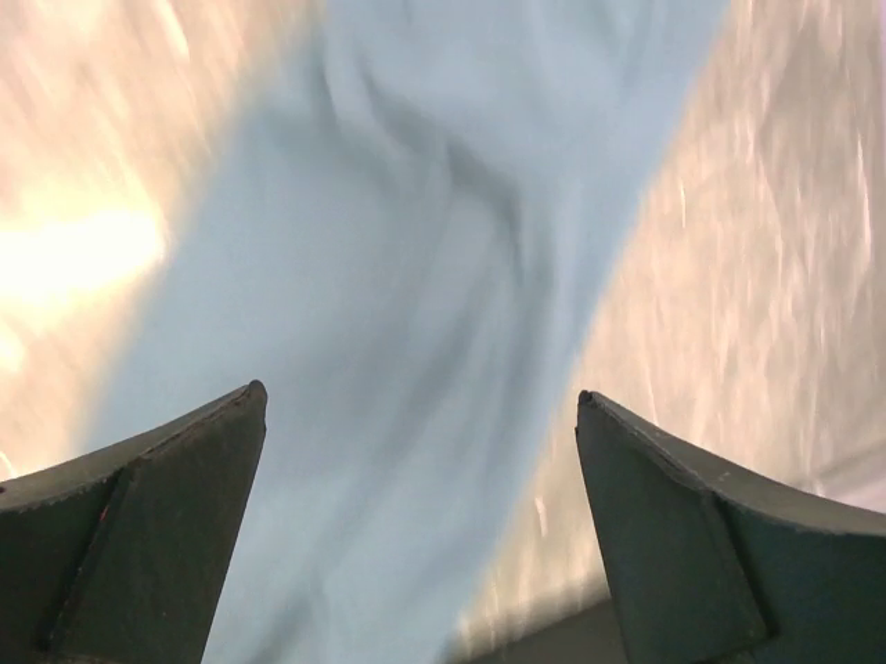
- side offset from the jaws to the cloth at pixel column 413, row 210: 1.4 centimeters left
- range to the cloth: 33.7 centimeters
